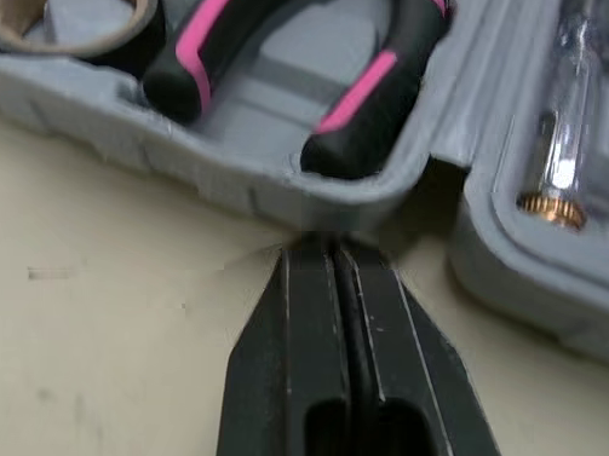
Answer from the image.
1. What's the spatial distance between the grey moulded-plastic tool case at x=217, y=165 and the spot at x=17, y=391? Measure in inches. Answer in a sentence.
That's roughly 2.4 inches.
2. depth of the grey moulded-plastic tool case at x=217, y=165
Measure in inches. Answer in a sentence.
The grey moulded-plastic tool case at x=217, y=165 sits about 3.5 inches away.
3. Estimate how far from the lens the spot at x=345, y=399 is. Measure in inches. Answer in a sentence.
It's 2.2 inches away.
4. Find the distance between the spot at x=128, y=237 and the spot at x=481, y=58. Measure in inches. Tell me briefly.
Just about 3.5 inches.
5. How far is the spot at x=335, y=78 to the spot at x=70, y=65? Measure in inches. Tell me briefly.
Best guess: 2.2 inches.
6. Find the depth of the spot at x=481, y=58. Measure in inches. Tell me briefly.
About 4.3 inches.
